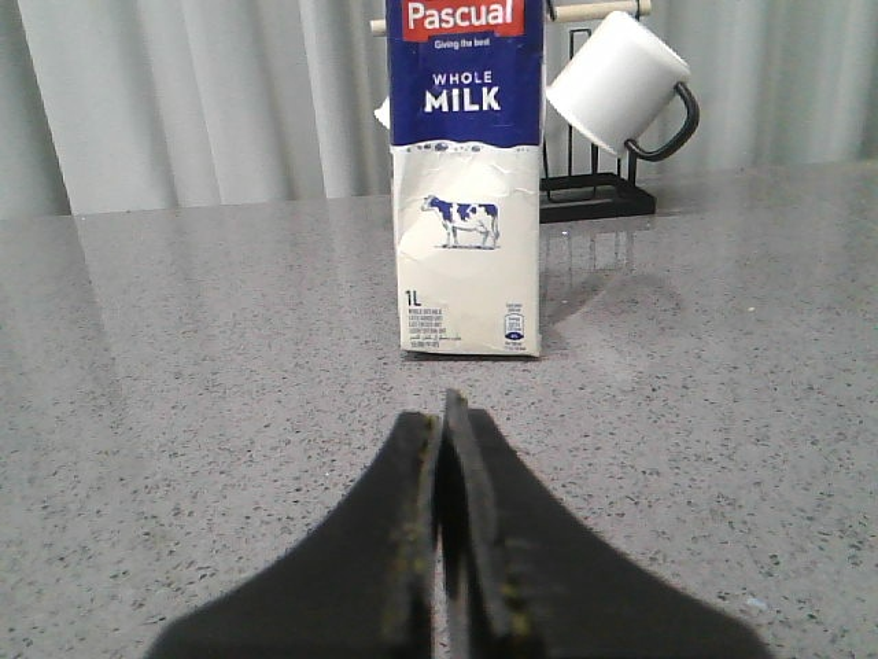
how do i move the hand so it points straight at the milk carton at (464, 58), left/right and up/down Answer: 0.6 inches to the right, 2.7 inches up
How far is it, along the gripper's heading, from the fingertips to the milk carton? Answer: 9.0 inches
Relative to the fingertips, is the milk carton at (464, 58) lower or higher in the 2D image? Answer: higher
